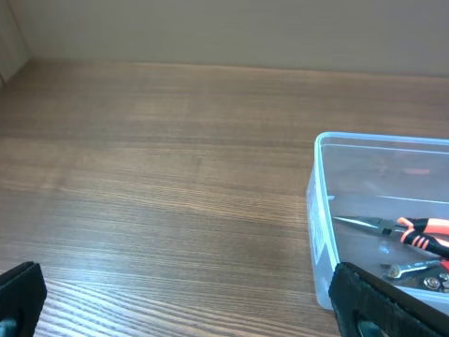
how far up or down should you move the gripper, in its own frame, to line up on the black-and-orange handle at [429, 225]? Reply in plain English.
It's 5.8 inches down.
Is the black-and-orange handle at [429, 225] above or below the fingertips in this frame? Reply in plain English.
The black-and-orange handle at [429, 225] appears above the fingertips in the frame.
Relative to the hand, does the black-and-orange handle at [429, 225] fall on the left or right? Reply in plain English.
Confirmed: right.
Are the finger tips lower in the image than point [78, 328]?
No.
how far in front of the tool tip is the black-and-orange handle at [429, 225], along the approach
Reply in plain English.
Something like 9.0 inches.
